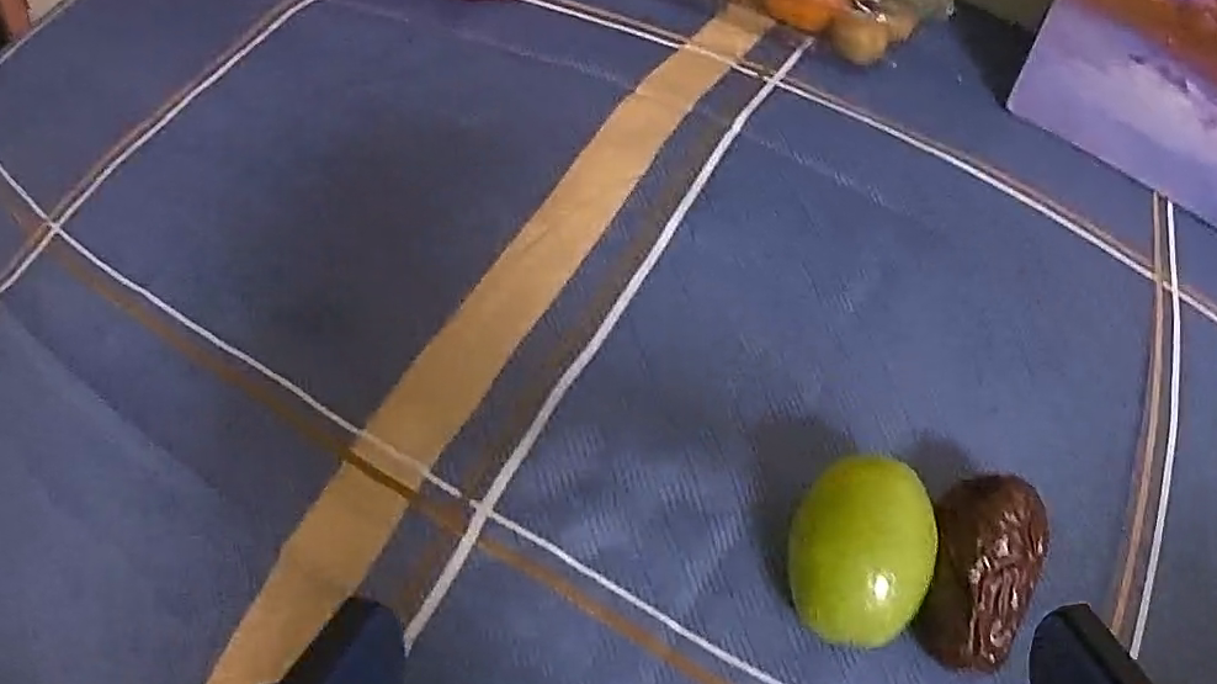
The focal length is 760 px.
**Question:** With an aperture of 80 millimeters, is the gripper wide enough for the green fruit seen at (865, 525)? Return a boolean.
**Answer:** True

**Question:** Must the green fruit seen at (865, 525) go left or right to be in the horizontal centre of the picture?
**Answer:** left

**Question:** Measured from the camera's view, what's the offset of the dark wrinkled fruit seen at (994, 530) from the green fruit seen at (865, 525) in left/right, up/down and forward/back? I need it in mm. No need to be exact.
**Answer:** right: 39 / down: 4 / forward: 8

